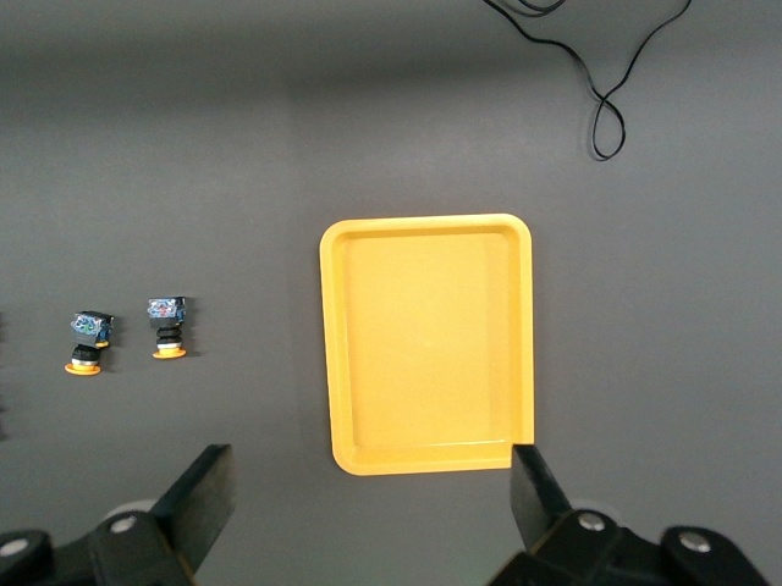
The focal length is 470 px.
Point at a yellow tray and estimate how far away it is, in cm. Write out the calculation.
Location: (428, 296)
Edge pixels: (424, 218), (435, 470)
Apparent size = √((435 - 424)² + (470 - 218)²) = 252 px
True size ≈ 33.2 cm
Distance = focal length · true size / apparent size = 470 · 33.2 / 252 = 61.9 cm
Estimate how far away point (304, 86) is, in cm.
59.6
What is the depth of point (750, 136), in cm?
60.3
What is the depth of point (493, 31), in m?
0.589
